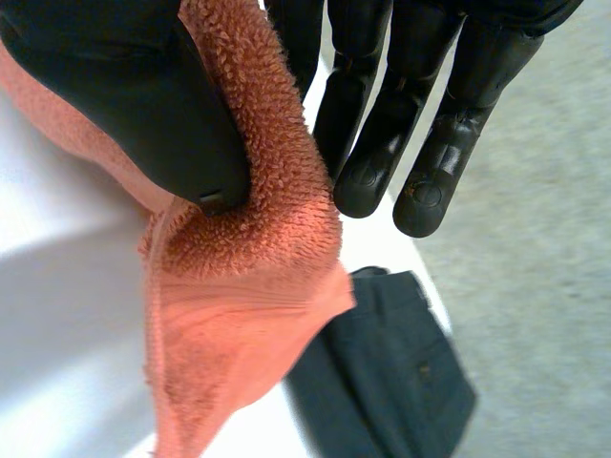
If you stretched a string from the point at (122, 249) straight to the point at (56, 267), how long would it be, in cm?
roughly 4.5 cm
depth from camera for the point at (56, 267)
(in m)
Depth: 0.231 m.
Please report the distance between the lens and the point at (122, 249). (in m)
Depth: 0.268 m.
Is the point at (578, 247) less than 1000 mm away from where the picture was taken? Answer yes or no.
Yes.
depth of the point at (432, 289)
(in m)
About 0.713 m.
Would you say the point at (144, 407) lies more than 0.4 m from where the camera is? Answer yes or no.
No.
